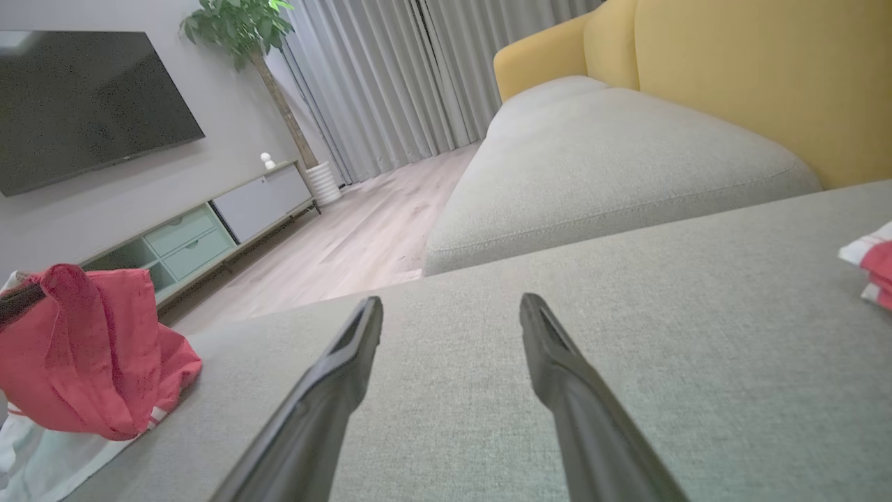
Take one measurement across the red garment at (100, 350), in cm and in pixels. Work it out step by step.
True size ≈ 13.8 cm
Edge pixels: (94, 433), (106, 271)
Apparent size = √((106 − 94)² + (433 − 271)²) = 162 px
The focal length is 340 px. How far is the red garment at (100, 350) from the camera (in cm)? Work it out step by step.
Depth = focal length × true size / apparent size = 340 × 13.8 / 162 = 29.0 cm
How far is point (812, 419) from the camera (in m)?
0.13
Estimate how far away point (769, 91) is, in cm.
49.6
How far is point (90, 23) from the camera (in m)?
1.89
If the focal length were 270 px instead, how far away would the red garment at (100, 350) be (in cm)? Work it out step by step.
Depth = focal length × true size / apparent size = 270 × 13.8 / 162 = 23.0 cm
